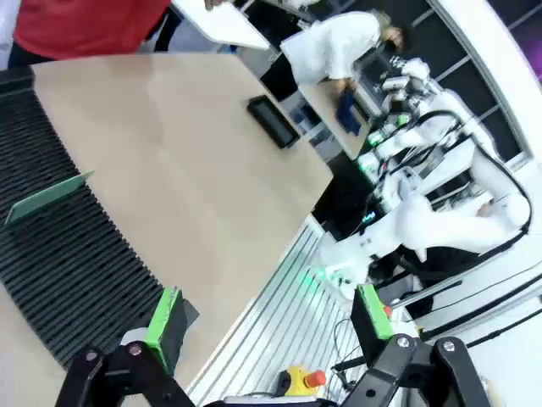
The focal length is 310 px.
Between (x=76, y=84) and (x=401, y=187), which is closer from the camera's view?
(x=76, y=84)

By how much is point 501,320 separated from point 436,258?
1.036 metres

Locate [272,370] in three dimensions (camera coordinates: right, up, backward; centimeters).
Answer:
(0.4, -37.7, -64.8)

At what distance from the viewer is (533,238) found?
2.672 metres

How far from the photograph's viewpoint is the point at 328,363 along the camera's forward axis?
2.596 feet

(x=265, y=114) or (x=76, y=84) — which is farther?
(x=265, y=114)

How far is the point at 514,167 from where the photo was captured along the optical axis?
393.9cm

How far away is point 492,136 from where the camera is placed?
3.980 metres

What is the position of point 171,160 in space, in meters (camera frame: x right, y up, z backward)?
(-0.187, 0.090, -0.554)

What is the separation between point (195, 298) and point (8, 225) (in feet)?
0.941

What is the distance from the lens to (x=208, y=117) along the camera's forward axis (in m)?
0.718

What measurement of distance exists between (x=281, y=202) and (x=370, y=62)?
4358 millimetres

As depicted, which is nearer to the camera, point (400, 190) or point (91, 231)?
point (91, 231)

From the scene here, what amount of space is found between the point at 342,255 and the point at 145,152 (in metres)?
0.715

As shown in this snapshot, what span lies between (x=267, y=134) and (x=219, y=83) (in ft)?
0.687

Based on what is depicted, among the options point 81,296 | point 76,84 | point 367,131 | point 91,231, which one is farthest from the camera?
point 367,131

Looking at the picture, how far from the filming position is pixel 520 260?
2.636 m

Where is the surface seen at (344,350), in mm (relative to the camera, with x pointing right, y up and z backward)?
(231, -444, -870)

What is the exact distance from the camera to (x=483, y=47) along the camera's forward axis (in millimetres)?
3152

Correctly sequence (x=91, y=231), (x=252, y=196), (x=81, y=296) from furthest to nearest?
(x=252, y=196) > (x=91, y=231) > (x=81, y=296)

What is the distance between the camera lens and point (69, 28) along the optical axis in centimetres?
45.2

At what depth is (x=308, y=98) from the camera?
180.4 centimetres

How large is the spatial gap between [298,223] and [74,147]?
1.778 feet
